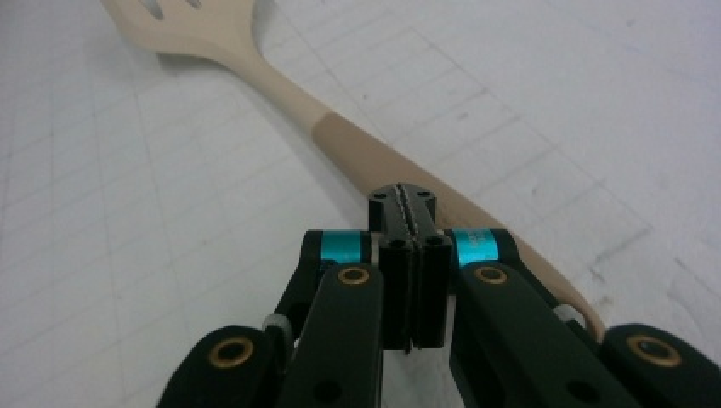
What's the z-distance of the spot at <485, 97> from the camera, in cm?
~15.2 centimetres
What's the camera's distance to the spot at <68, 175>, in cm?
~17.3 centimetres
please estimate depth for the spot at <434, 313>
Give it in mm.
~78 millimetres
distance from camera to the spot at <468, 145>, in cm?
~14.1 centimetres
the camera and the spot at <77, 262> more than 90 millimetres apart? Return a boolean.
True
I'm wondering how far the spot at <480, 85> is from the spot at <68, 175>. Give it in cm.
~19.3 centimetres
